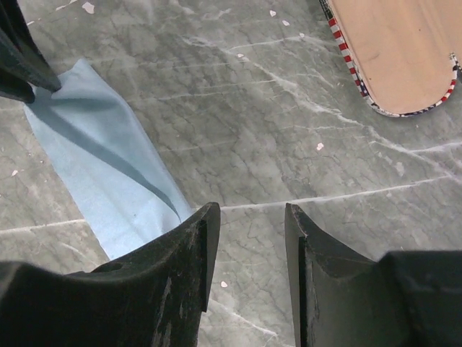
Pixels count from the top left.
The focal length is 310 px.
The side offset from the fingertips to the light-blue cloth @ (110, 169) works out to 9.4 cm left.
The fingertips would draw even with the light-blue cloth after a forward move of 4.9 cm.
